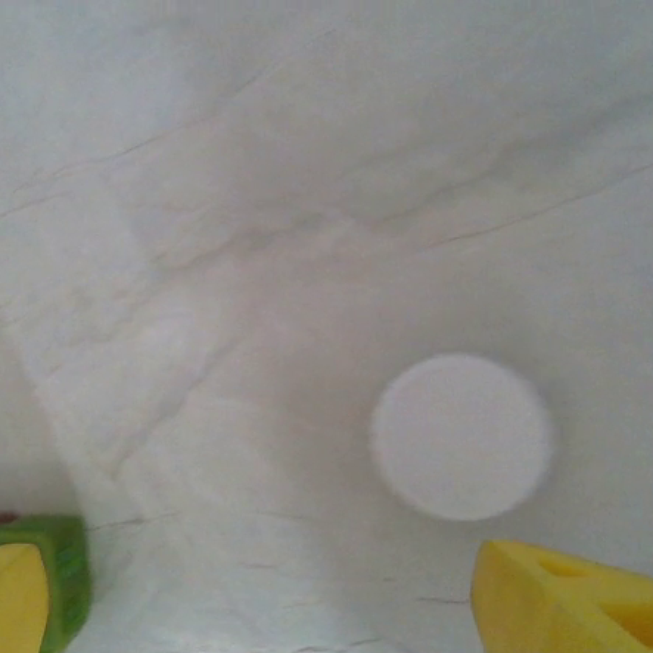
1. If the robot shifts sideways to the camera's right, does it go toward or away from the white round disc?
Toward.
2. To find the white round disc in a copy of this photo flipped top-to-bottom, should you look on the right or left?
Right.
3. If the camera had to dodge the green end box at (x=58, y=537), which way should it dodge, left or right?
Right.
